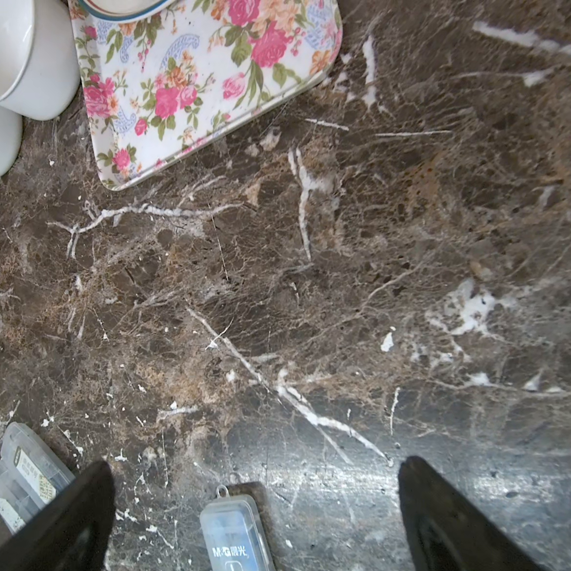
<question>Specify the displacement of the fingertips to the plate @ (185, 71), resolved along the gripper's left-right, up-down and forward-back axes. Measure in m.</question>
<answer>left 0.057, up 0.115, forward 0.235</answer>
